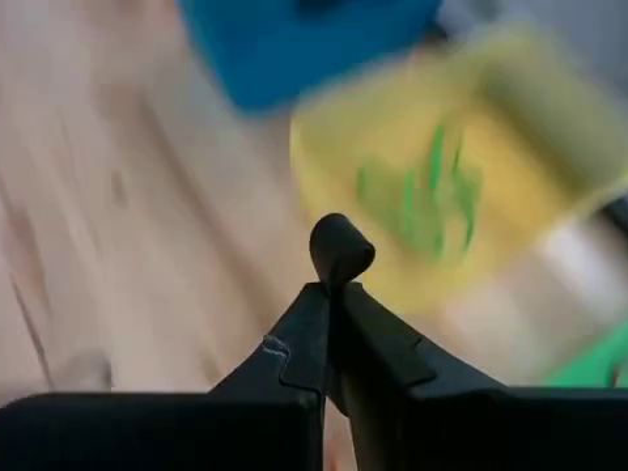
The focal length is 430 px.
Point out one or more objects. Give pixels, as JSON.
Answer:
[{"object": "small black rubber band", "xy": [339, 249]}]

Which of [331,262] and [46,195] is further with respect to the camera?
[46,195]

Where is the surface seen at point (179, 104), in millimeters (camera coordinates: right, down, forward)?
(-102, -99, 316)

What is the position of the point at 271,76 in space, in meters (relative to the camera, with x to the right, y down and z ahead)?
(-0.029, -0.108, 0.287)

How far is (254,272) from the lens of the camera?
268mm

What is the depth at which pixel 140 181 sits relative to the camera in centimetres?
28.8

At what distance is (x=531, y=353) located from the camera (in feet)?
0.848

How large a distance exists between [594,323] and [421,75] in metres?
0.188

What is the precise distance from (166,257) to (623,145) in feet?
0.939

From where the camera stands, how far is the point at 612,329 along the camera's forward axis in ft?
0.875

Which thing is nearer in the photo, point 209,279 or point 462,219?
point 209,279

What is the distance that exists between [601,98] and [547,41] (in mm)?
49

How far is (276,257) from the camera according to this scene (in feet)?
0.896

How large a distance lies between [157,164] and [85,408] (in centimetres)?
28.4

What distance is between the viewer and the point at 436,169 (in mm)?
303

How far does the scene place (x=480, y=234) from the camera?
0.286m

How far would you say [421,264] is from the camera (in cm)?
27.5

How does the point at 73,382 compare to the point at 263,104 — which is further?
the point at 263,104
